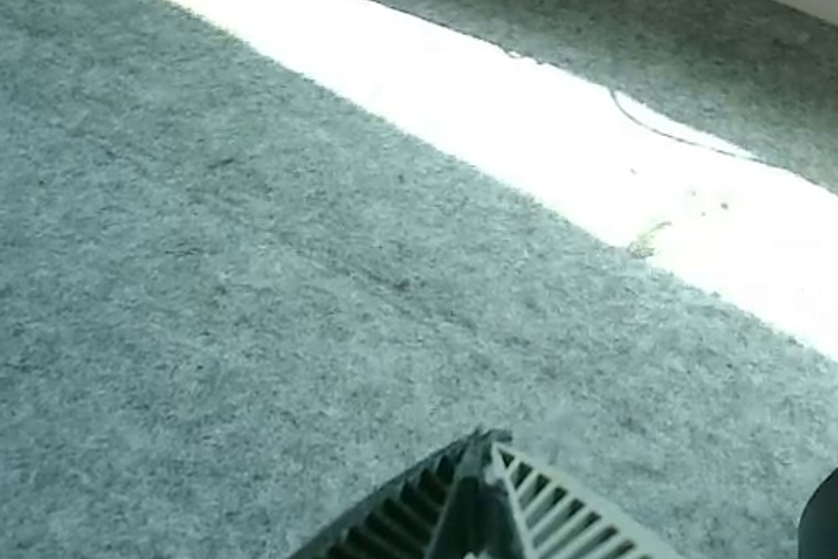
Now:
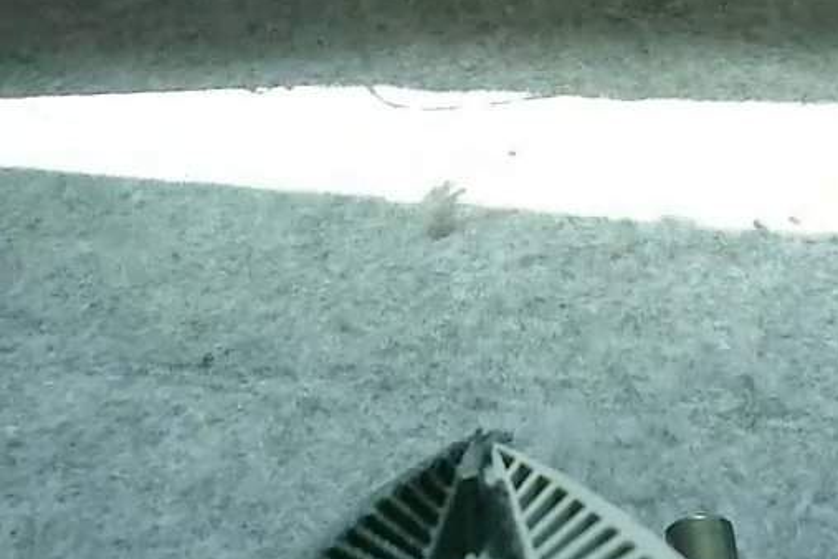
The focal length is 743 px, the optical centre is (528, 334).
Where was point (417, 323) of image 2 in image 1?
[595, 327]
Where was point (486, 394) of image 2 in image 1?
[639, 418]
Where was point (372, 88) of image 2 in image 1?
[614, 93]
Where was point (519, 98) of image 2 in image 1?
[745, 156]
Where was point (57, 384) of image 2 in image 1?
[269, 251]
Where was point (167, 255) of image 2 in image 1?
[393, 174]
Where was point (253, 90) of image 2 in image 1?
[507, 51]
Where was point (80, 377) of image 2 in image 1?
[290, 253]
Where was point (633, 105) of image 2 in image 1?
out of view
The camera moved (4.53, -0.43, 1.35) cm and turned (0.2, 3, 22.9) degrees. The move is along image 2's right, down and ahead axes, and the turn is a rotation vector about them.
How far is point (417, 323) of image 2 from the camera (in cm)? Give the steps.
Same point in image 1: (595, 327)
Lens distortion: small
With the camera's turn undone = (595, 327) rotated by (-0.2, -3, -22.9) degrees = (549, 312)
Disparity in x = 549 - 417 = 132 px
Pixels from centre = 549 - 528 = 21 px
Depth = (focal length * move right - pixels from centre * move ahead) / disparity = (743 * 4.53 - 21 * 1.35) / 132 = (3365.79 - 28.35) / 132 = 3337.44 / 132 = 25.3 cm
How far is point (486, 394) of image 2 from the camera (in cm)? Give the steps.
Same point in image 1: (639, 418)
Lens distortion: small
With the camera's turn undone = (639, 418) rotated by (-0.2, -3, -22.9) degrees = (625, 378)
Disparity in x = 625 - 486 = 139 px
Pixels from centre = 625 - 528 = 97 px
Depth = (focal length * move right - pixels from centre * move ahead) / disparity = (743 * 4.53 - 97 * 1.35) / 139 = (3365.79 - 130.95) / 139 = 3234.84 / 139 = 23.3 cm
